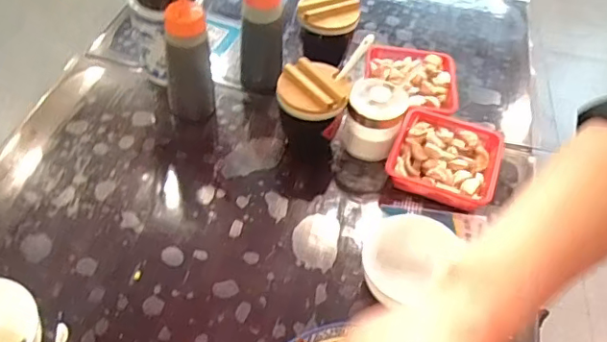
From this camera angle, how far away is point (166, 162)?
70.6cm

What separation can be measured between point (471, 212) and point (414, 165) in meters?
0.092

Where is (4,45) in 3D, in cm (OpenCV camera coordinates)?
(-123.0, -51.5, 223.4)

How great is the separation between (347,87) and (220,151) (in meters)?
0.186

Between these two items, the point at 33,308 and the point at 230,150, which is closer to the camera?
the point at 33,308

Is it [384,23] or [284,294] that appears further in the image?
[384,23]

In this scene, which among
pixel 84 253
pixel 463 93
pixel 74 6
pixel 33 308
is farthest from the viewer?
pixel 74 6

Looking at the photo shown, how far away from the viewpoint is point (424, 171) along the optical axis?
0.704 meters

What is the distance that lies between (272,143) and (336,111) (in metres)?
0.113

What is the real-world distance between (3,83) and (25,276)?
6.663 ft

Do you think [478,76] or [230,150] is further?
[478,76]

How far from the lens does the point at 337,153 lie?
0.740m

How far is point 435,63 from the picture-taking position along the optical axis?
802 mm

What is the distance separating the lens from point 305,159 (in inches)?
29.03

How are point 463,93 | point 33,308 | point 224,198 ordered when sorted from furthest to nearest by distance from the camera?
1. point 463,93
2. point 224,198
3. point 33,308

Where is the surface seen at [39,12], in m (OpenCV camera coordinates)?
(-1.088, -0.652, 2.242)

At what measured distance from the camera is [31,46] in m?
2.287

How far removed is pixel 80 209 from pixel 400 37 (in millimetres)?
561

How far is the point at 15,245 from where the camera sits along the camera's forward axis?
0.591 metres

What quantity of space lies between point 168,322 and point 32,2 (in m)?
2.086

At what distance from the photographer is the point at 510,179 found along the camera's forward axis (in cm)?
72.0

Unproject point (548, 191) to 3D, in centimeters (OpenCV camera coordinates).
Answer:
(15.1, 1.3, 33.5)

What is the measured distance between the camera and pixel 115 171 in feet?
2.264
